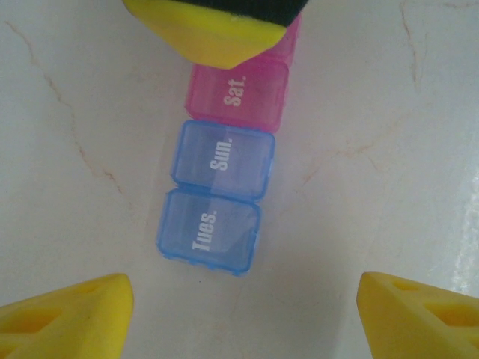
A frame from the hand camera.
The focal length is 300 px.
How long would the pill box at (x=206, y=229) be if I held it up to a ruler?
3.9 cm.
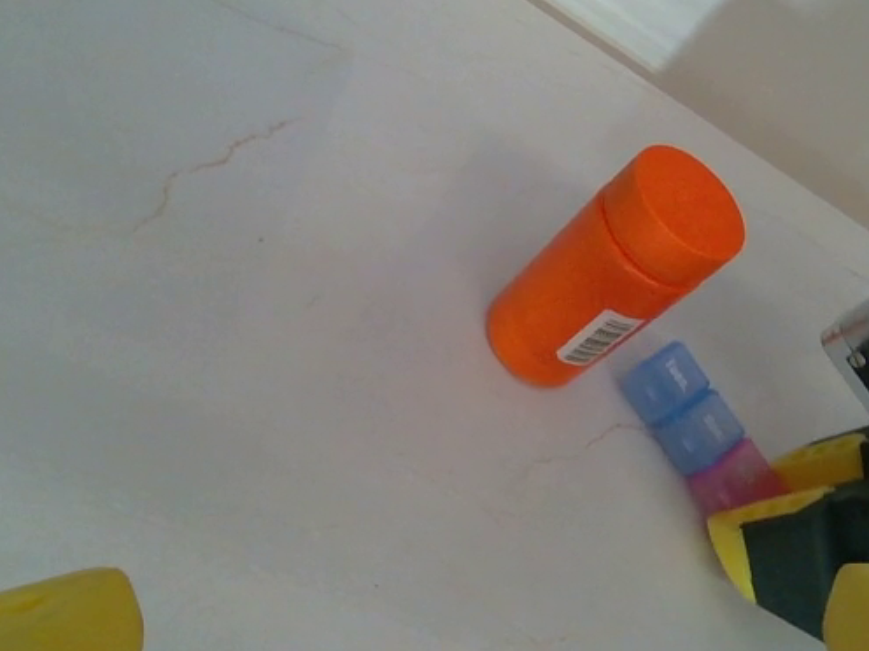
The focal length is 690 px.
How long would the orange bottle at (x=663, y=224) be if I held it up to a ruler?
11.5 cm.
